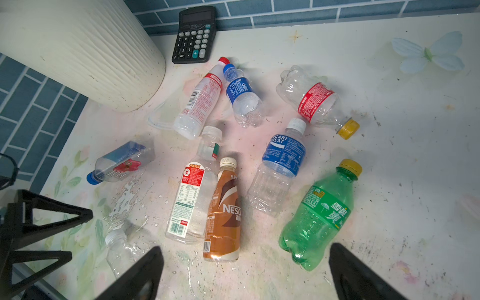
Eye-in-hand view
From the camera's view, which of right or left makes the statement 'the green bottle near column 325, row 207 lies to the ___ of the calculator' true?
Right

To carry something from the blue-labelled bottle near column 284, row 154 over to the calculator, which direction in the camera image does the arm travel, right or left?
Left

